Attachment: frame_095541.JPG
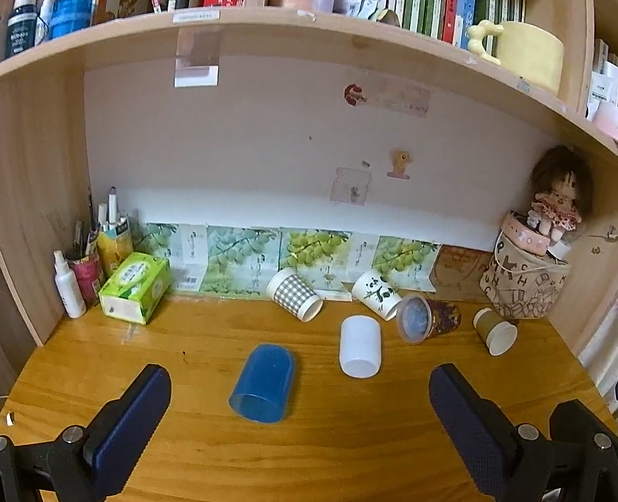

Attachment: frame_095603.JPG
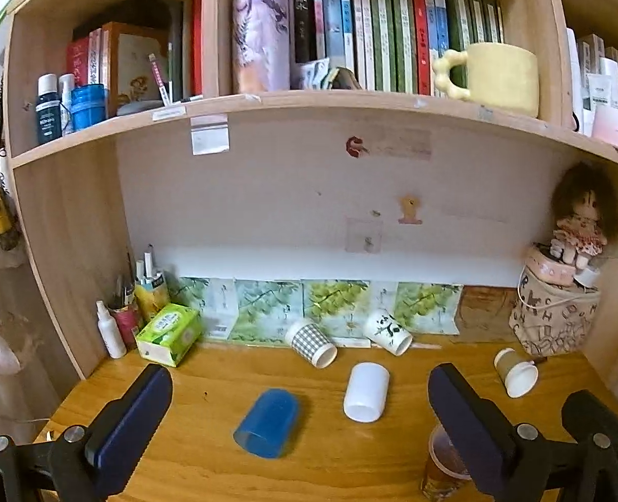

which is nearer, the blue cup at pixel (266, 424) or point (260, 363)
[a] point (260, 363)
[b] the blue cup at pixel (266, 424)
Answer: b
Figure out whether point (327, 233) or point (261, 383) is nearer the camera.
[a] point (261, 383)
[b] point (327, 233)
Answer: a
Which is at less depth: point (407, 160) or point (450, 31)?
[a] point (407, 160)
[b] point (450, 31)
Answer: b
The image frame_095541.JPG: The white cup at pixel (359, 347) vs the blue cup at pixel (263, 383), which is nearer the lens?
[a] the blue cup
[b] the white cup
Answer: a
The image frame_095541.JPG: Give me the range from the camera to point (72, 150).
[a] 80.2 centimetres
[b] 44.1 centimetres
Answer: b
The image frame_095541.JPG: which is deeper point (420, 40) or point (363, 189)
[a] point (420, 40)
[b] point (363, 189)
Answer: b
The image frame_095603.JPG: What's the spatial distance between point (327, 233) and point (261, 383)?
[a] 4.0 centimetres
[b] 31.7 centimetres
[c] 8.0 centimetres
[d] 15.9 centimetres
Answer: b
